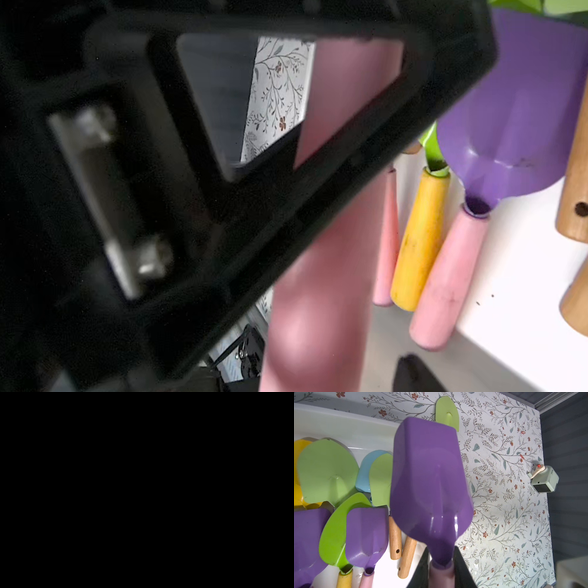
Which direction along the image's vertical axis must the gripper shift to point at the pale pink handle near (x=320, y=324)?
Up.
